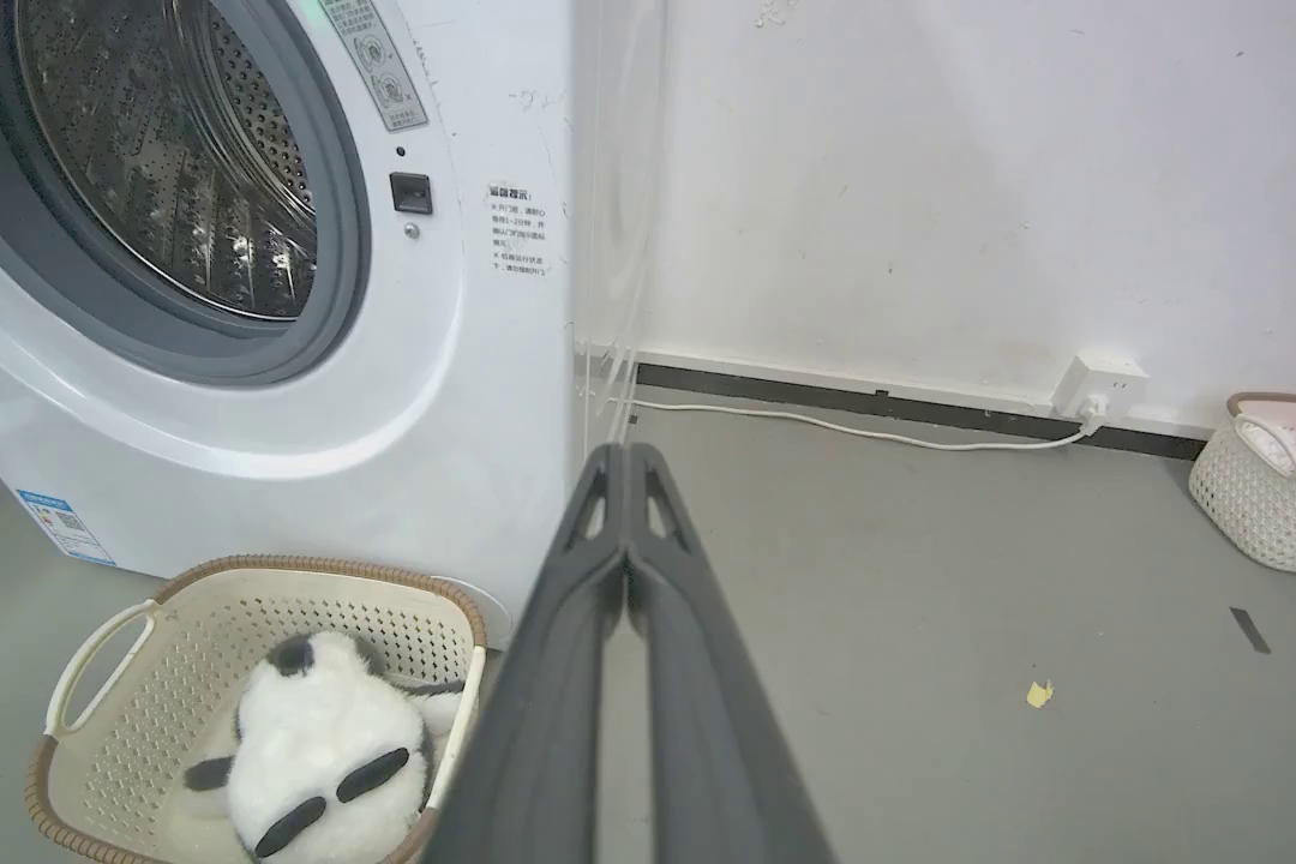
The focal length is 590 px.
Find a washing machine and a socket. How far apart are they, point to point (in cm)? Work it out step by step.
Washing machine: pixel (259, 220), depth ≈ 63.6 cm
Socket: pixel (1102, 376), depth ≈ 82.0 cm
Gap in the image plane ≈ 109.9 cm
Depth gap = 82.0 - 63.6 = 18.4 cm
Total distance = sqrt(gap in the image plane^2 + depth gap^2) = sqrt(109.9^2 + 18.4^2) = 111.4 cm
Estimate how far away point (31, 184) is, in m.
0.45
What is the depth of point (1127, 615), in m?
0.69
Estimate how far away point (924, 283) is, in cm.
81.8
